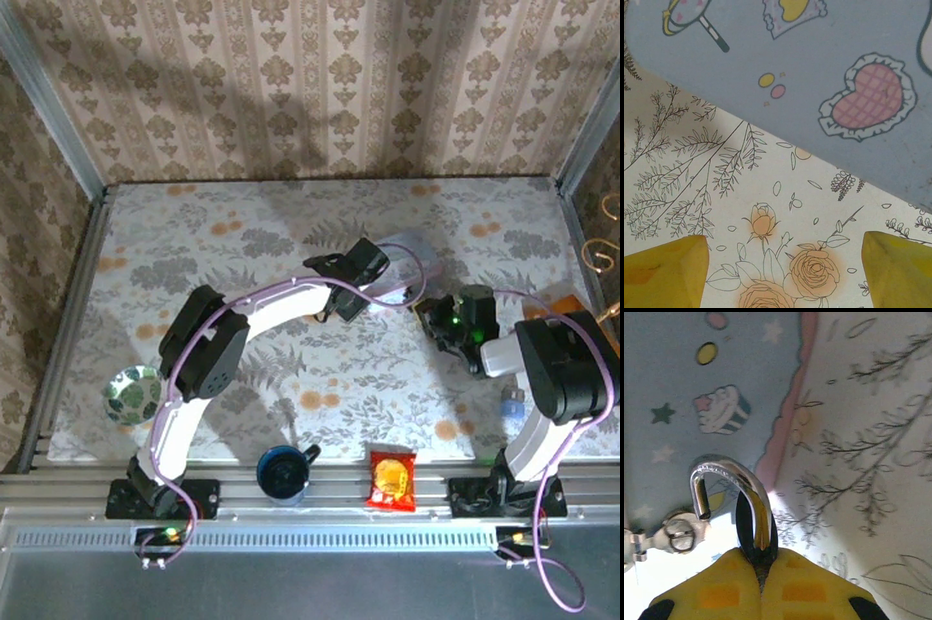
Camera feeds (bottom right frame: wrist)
### i need the depth for the spot at pixel (788, 473)
112 mm

### In the actual world, the box at (670, 377) is how far from the hasp at (649, 540)?
60 mm

### dist the spot at pixel (725, 430) to the padlock at (753, 526)?
32 mm

### What depth would a depth sensor at the camera report for the padlock at (753, 526)?
87 mm

### Of the hasp at (649, 540) and the box at (670, 377), which one is farther from the camera?
The hasp

### Where along the depth axis is the spot at pixel (725, 430), counting from the camera?
88 mm

